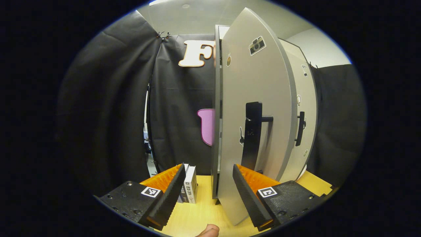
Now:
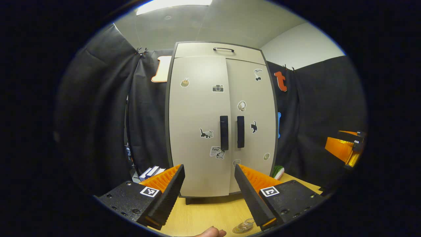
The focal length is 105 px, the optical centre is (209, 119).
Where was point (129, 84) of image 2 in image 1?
[150, 68]
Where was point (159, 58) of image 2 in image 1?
[186, 42]
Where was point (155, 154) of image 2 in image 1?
[180, 148]
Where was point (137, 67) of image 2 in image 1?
[159, 51]
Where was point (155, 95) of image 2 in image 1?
[183, 81]
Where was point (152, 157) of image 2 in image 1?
[175, 153]
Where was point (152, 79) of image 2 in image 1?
[180, 63]
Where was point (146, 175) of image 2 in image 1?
hidden
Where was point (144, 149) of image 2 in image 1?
[167, 143]
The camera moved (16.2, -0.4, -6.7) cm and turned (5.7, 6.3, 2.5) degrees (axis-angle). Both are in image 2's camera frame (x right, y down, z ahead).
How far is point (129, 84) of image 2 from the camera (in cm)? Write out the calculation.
Same point in image 1: (150, 68)
Lens distortion: too large to triangulate
Depth by eye ≈ 61.3 cm
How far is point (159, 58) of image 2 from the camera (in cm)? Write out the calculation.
Same point in image 1: (186, 42)
Lens distortion: too large to triangulate
Depth by eye ≈ 69.9 cm
